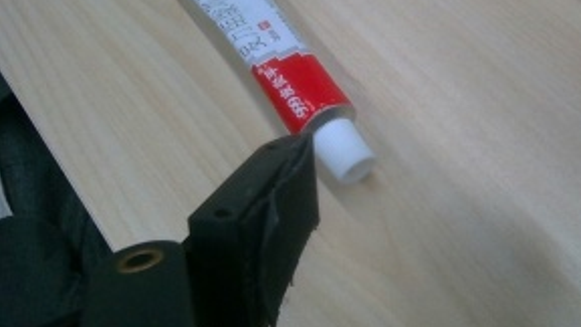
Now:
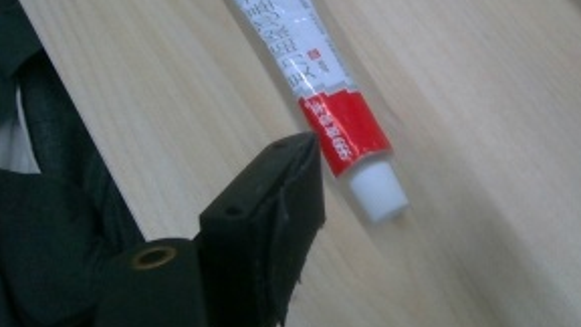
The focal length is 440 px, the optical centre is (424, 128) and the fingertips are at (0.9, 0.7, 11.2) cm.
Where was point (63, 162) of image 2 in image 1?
[37, 203]
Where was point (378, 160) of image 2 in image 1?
[337, 116]
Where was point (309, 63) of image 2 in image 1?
[260, 33]
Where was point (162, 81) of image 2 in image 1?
[115, 79]
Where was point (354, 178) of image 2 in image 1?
[312, 135]
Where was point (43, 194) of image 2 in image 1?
[15, 235]
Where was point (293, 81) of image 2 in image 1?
[244, 52]
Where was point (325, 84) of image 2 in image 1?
[276, 50]
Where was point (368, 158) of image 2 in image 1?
[325, 113]
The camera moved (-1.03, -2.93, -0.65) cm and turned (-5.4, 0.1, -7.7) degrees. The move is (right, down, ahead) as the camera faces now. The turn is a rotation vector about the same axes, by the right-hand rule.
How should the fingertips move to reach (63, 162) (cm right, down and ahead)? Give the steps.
Same point in image 1: (37, 203)
Lens distortion: small
With the camera's turn undone = (37, 203) rotated by (5.4, -0.1, 7.7) degrees = (34, 109)
Disparity in y = 109 − 162 = -53 px
Pixels from centre = 109 − 128 = -19 px
Depth = (focal length × move down − pixels from centre × move ahead) ÷ disparity = (440 × (-2.93) − (-19) × (-0.65)) ÷ (-53) = (-1289.2 − 12.35) ÷ (-53) = -1301.55 ÷ (-53) = 24.6 cm
Right of the camera ≈ -20.4 cm
Down from the camera ≈ 1.9 cm
Offset = (right, down, depth) − fingertips = (-20.4, 1.9, 24.6) − (0.9, 0.7, 11.2) = (-21.3, 1.2, 13.4) cm
Would the fingertips close on that exact spot? no
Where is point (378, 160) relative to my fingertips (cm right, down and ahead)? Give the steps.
Same point in image 1: (337, 116)
Lens distortion: small
With the camera's turn undone = (337, 116) rotated by (5.4, -0.1, 7.7) degrees = (341, 63)
Disparity in y = 63 − 160 = -97 px
Pixels from centre = 63 − 128 = -65 px
Depth = (focal length × move down − pixels from centre × move ahead) ÷ disparity = (440 × (-2.93) − (-65) × (-0.65)) ÷ (-97) = (-1289.2 − 42.25) ÷ (-97) = -1331.45 ÷ (-97) = 13.7 cm
Right of the camera = (x − centre x) × depth ÷ focal length = (378 − 424) × 13.7 ÷ 440 = -1.4 cm
Down from the camera = (y − centre y) × depth ÷ focal length = (160 − 128) × 13.7 ÷ 440 = 1.0 cm
Offset = (right, down, depth) − fingertips = (-1.4, 1.0, 13.7) − (0.9, 0.7, 11.2) = (-2.3, 0.3, 2.5) cm
Would the fingertips close on that exact spot? no
